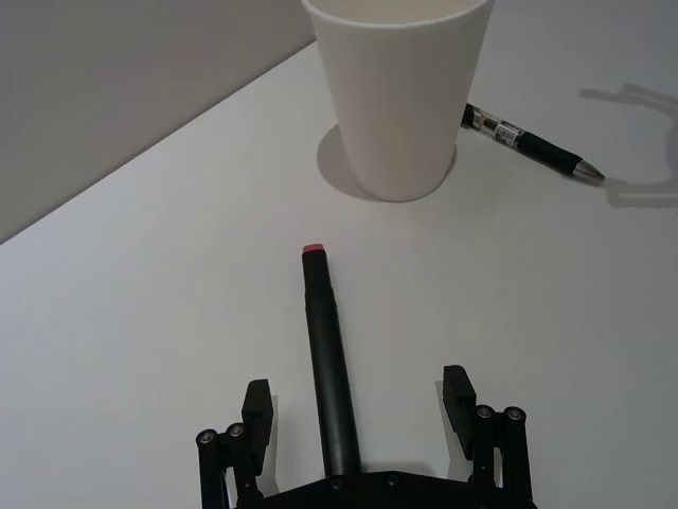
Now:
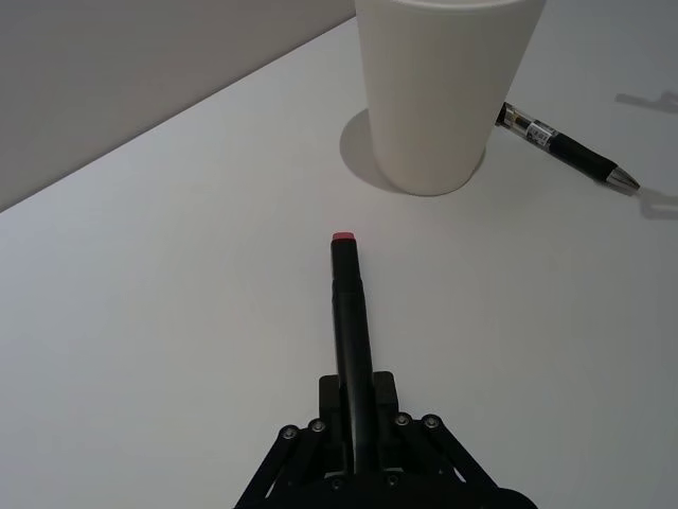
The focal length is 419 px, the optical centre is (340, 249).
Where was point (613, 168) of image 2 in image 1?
[578, 161]
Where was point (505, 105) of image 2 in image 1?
[472, 109]
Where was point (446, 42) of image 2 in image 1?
[398, 59]
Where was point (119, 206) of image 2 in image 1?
[107, 233]
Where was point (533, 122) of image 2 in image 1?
[500, 123]
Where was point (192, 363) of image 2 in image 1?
[183, 378]
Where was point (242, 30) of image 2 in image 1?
[216, 55]
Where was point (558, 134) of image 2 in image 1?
[525, 132]
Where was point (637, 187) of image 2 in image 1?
[602, 178]
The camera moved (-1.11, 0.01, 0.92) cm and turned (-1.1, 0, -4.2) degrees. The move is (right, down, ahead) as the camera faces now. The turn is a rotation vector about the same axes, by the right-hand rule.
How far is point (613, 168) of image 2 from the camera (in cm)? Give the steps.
In image 1: (578, 161)
Lens distortion: small
Corrected for the turn = (578, 161) rotated by (1.1, 0, 4.2) degrees = (585, 170)
Parallax in x = 585 − 613 = -28 px
Pixels from centre = 585 − 340 = 245 px
Depth = (focal length × move right − pixels from centre × move ahead) ÷ parallax = (419 × (-1.11) − 245 × 0.92) ÷ (-28) = (-465.09 − 225.4) ÷ (-28) = -690.49 ÷ (-28) = 24.7 cm
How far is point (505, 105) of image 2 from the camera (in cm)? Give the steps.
In image 1: (472, 109)
Lens distortion: small
Corrected for the turn = (472, 109) rotated by (1.1, 0, 4.2) degrees = (483, 110)
Parallax in x = 483 − 505 = -22 px
Pixels from centre = 483 − 340 = 143 px
Depth = (focal length × move right − pixels from centre × move ahead) ÷ parallax = (419 × (-1.11) − 143 × 0.92) ÷ (-22) = (-465.09 − 131.56) ÷ (-22) = -596.65 ÷ (-22) = 27.1 cm
